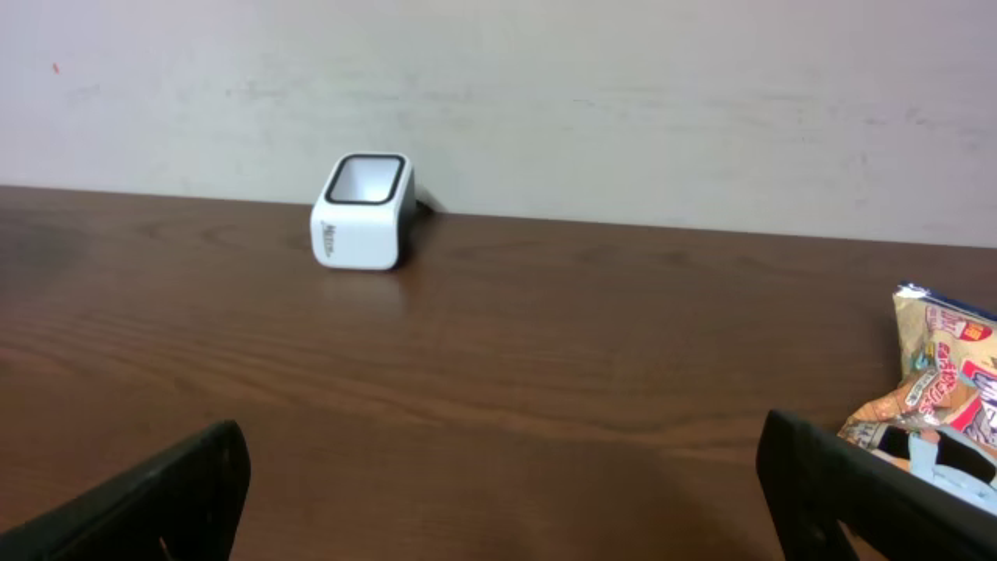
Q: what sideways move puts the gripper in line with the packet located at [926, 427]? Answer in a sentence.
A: Measured left/right from the fingertips, the packet located at [926, 427] sits 0.235 m to the right.
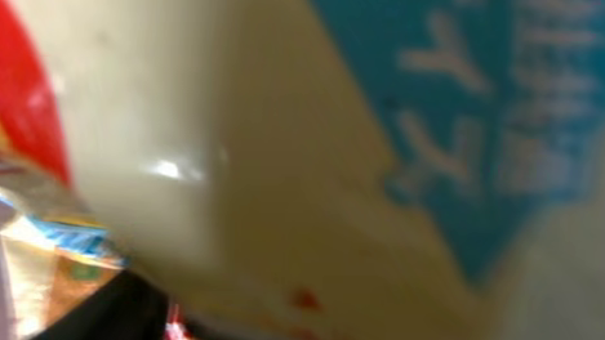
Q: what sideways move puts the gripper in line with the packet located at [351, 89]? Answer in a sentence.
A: Measured left/right from the fingertips, the packet located at [351, 89] sits 0.012 m to the right.
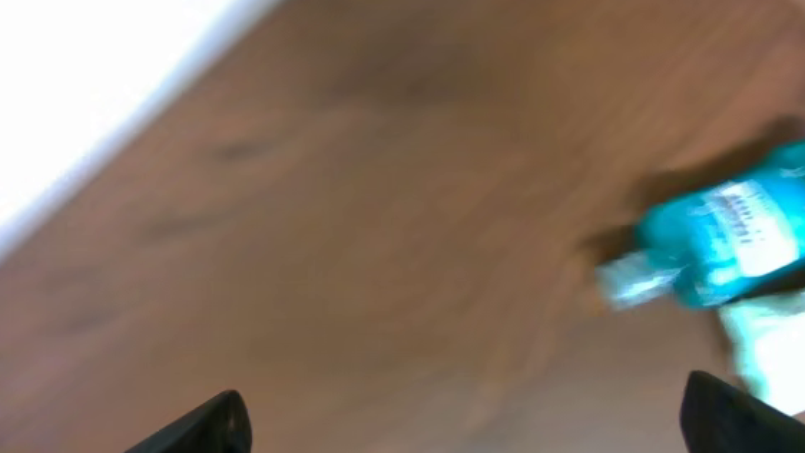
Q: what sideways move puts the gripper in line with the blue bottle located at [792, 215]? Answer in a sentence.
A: Measured left/right from the fingertips, the blue bottle located at [792, 215] sits 0.225 m to the right.
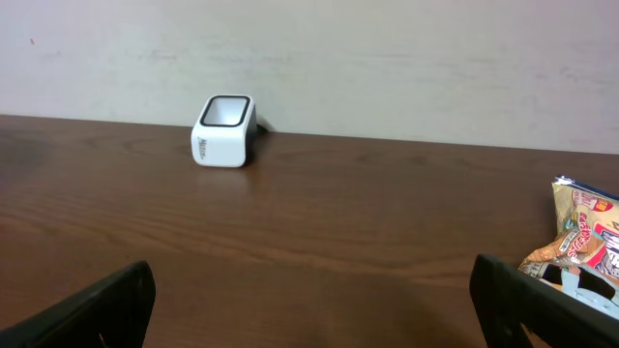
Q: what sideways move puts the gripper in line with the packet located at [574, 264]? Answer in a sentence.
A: Measured left/right from the fingertips, the packet located at [574, 264] sits 0.237 m to the right.
